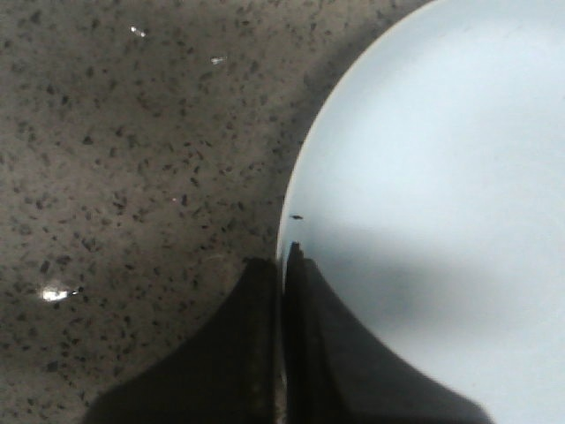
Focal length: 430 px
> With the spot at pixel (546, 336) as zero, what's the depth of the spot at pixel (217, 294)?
-26 millimeters
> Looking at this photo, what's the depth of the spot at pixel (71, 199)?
127 millimeters
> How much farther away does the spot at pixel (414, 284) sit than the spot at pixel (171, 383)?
88 millimeters
